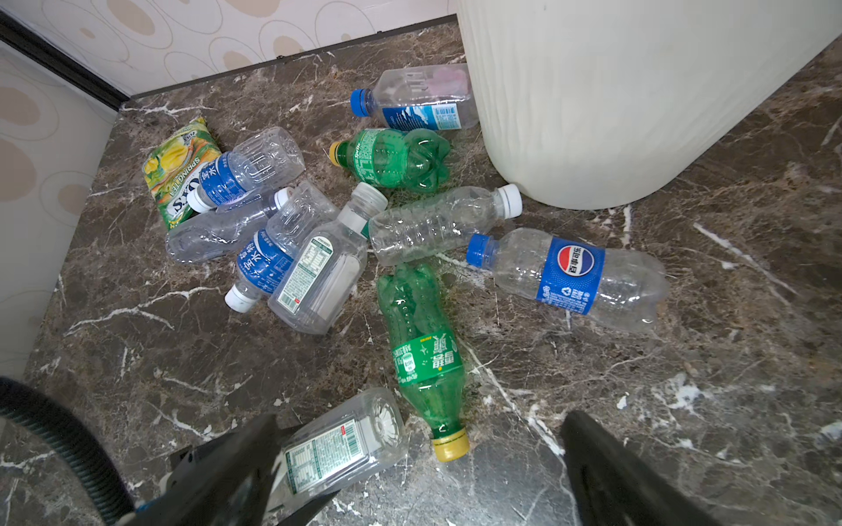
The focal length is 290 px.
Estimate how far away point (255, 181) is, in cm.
38.0
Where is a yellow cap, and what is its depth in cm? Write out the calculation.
Position in the image: (451, 446)
Opposite edges: (435, 452), (468, 440)
Size in the image = √((468 - 435)² + (452 - 440)²) = 35 px
Actual size ≈ 2.9 cm
Depth = focal length · actual size / size in the image = 290 · 2.9 / 35 = 24.0 cm
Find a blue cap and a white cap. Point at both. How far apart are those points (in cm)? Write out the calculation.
Blue cap: pixel (480, 239), depth ≈ 28.3 cm
White cap: pixel (513, 203), depth ≈ 29.3 cm
Difference across the image ≈ 4.9 cm
Depth difference = 29.3 - 28.3 = 1.0 cm
Straight-line distance = √(difference across the image² + depth difference²) = √(4.9² + 1.0²) = 5.0 cm
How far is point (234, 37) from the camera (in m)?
0.505
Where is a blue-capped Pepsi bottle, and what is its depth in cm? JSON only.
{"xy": [606, 283], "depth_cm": 22.6}
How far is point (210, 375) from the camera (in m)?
0.375
